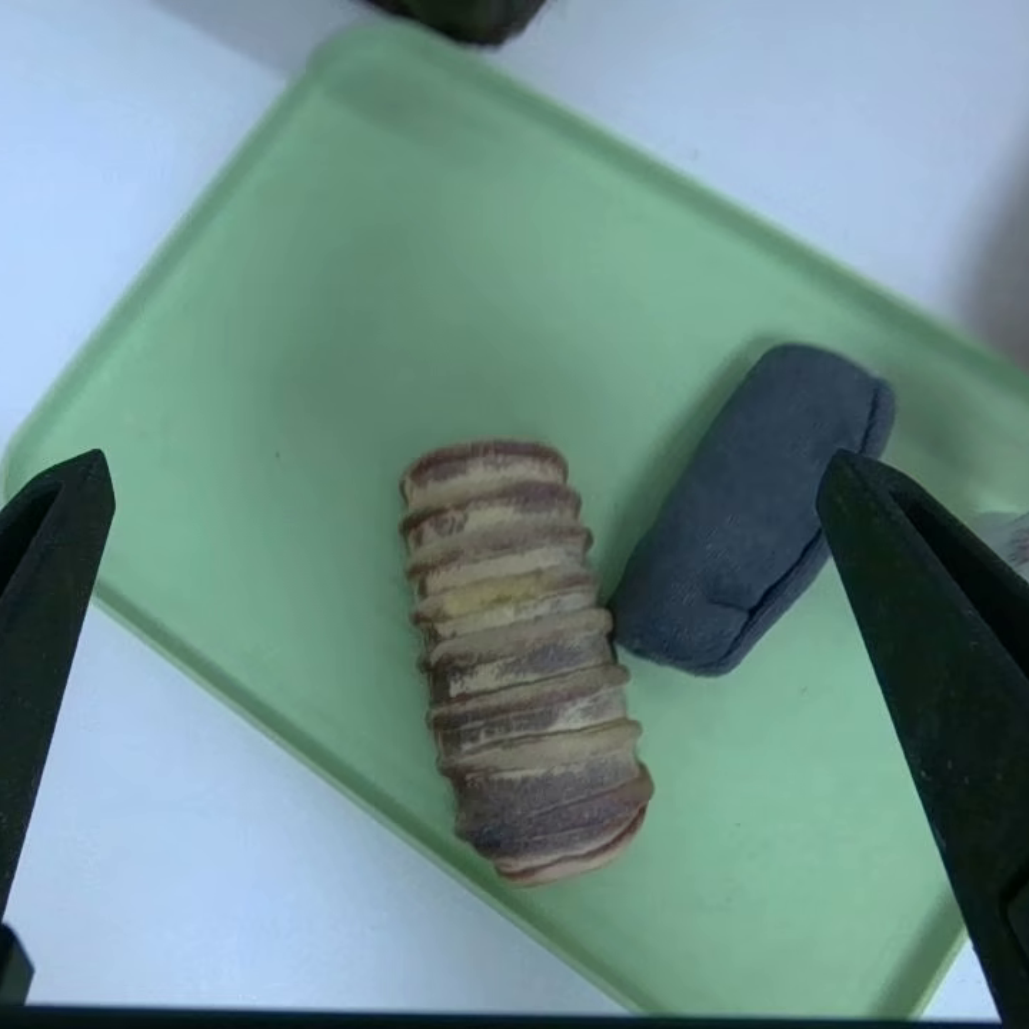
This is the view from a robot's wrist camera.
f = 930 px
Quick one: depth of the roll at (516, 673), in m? 0.30 m
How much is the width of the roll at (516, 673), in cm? 6 cm
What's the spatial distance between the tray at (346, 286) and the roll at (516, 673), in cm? 17 cm
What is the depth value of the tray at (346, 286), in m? 0.38 m
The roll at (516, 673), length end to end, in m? 0.15 m
